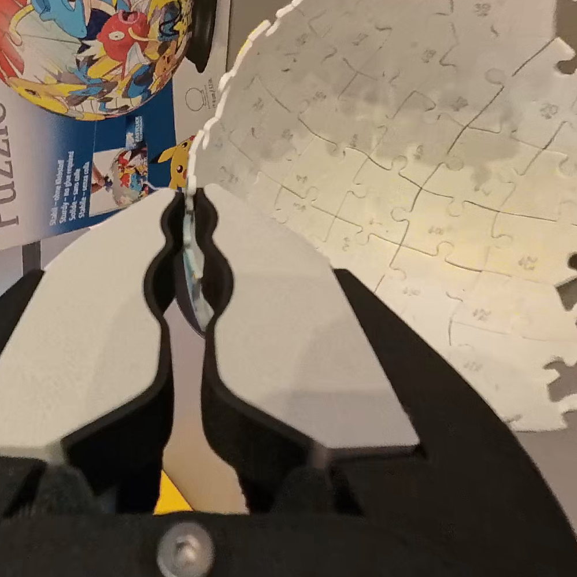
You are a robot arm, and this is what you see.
<question>Estimate the true distance between the point at (563, 181) and the half-built puzzle ball at (432, 166).</question>
<answer>About 4.0 centimetres</answer>
<question>Estimate the camera's range to the half-built puzzle ball at (432, 166).</question>
<answer>About 18.9 centimetres</answer>
<question>How far from the point at (320, 106) is the point at (566, 216)?</question>
<answer>About 8.7 centimetres</answer>
